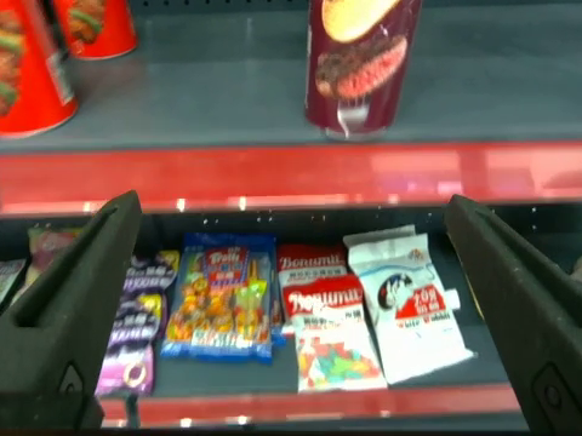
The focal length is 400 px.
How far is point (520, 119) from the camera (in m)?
0.287
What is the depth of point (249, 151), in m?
0.266
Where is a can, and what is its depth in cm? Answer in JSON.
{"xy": [359, 29], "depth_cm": 22.2}
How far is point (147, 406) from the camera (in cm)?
56.1
